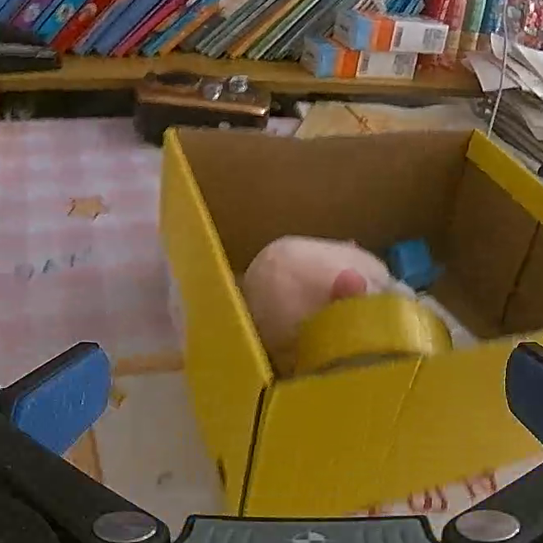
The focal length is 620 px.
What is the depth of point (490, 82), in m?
0.736
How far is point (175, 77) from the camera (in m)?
0.628
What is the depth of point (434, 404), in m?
0.257
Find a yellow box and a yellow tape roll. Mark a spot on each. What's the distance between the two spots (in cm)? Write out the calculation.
Yellow box: at (343, 440), depth ≈ 24.8 cm
Yellow tape roll: at (370, 328), depth ≈ 30.1 cm
Difference across the image ≈ 4.1 cm
Depth difference = 30.1 - 24.8 = 5.3 cm
Straight-line distance = sqrt(difference across the image^2 + depth difference^2) = sqrt(4.1^2 + 5.3^2) = 6.7 cm
